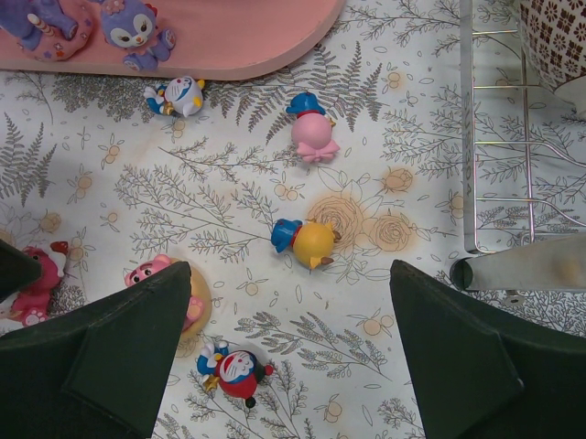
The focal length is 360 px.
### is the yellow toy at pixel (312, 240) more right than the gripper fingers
Yes

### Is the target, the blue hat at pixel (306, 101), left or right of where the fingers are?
Right

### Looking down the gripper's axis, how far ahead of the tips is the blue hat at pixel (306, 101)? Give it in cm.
~15.7 cm

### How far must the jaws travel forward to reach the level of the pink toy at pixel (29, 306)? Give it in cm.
~3.8 cm

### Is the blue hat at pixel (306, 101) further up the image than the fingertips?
Yes

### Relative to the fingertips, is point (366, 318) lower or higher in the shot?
Lower

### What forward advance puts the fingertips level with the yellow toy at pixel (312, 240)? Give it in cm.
~6.3 cm

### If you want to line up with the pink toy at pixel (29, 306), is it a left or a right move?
Left

